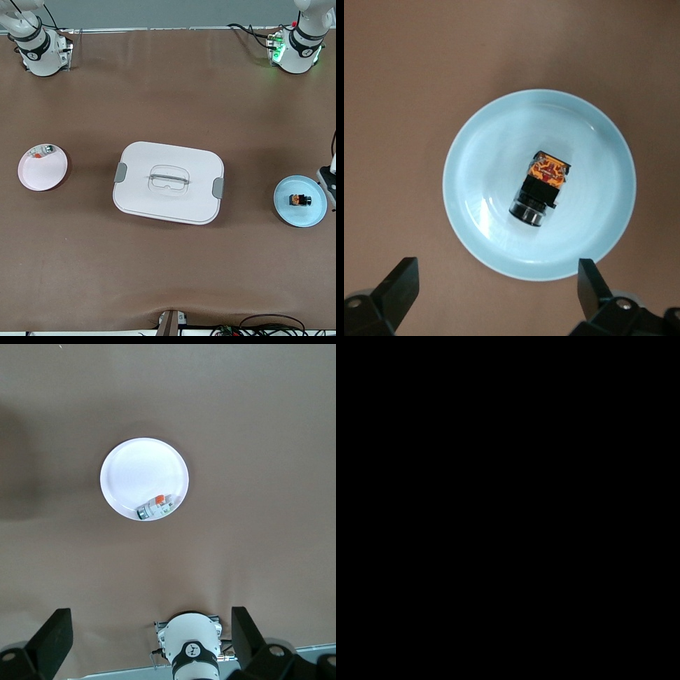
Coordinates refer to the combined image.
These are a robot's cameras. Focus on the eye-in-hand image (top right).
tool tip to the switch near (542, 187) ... 10.1 cm.
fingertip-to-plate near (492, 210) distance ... 11.7 cm.
